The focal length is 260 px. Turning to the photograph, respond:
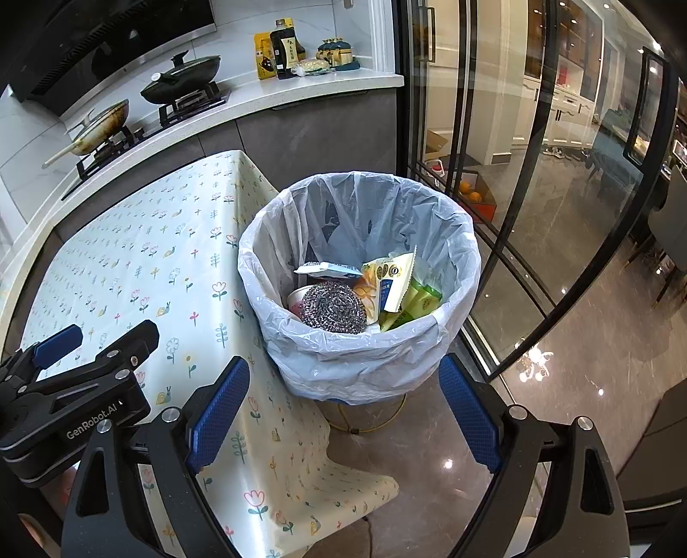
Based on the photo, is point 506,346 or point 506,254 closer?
point 506,254

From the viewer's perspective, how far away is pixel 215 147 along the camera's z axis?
24.98 inches

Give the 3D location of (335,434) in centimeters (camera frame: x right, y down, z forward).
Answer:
(-3.2, 48.8, 80.0)

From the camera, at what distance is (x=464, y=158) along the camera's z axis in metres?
0.637

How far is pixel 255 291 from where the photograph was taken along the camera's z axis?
0.229m

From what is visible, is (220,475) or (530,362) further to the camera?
(530,362)

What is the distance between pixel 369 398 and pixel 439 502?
0.727 metres

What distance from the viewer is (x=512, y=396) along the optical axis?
2.622 feet

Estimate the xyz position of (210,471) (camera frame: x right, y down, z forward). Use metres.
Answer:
(-0.100, 0.137, 0.145)

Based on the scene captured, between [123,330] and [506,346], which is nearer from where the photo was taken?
[123,330]

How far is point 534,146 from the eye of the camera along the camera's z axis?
1.276 ft

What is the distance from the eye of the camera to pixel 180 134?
21.54 inches

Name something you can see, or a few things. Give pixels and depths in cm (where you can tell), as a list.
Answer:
- shiny brown floor (580, 386)
- lined bin (464, 258): 25.5 cm
- steel scourer (333, 308): 32.4 cm
- pale cloth (142, 258): 29.8 cm

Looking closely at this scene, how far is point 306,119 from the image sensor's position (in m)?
0.671

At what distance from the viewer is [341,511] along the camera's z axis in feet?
0.679

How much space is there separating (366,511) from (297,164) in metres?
0.882

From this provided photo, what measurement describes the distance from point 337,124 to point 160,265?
0.681 metres

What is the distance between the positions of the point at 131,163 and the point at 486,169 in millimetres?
998
